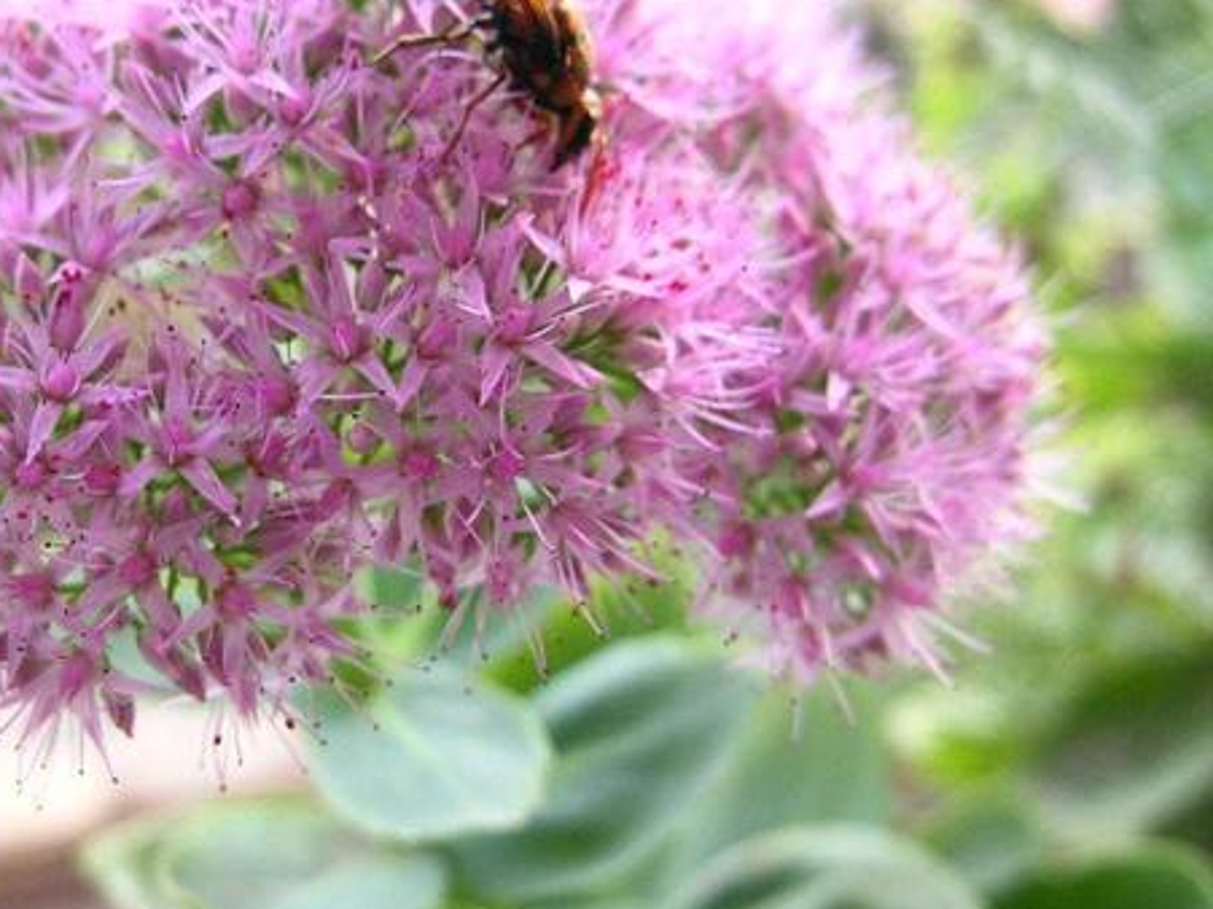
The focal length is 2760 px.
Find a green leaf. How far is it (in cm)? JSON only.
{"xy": [614, 767], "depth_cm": 20.2}
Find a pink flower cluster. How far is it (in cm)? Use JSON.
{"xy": [353, 297], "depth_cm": 15.3}
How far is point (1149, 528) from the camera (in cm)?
27.5
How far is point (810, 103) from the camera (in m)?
0.18
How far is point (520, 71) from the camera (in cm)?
15.7
